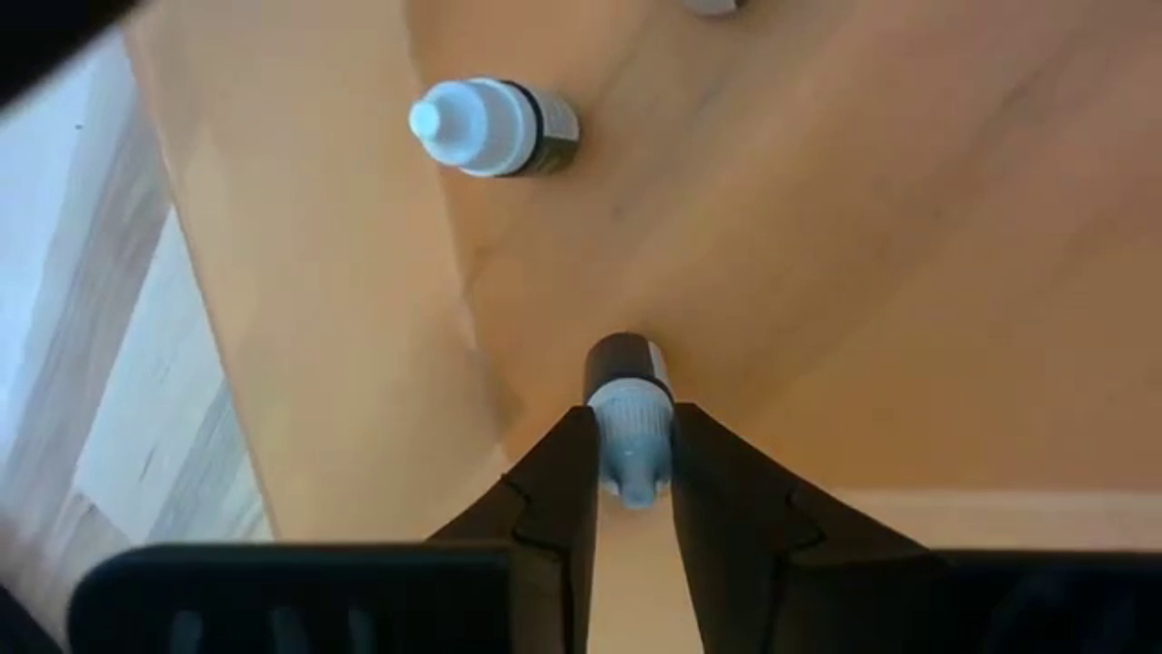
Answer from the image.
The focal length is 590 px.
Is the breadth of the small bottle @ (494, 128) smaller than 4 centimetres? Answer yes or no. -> Yes
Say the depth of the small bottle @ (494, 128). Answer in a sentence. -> In camera coordinates, the small bottle @ (494, 128) has a depth of 10.5 centimetres.
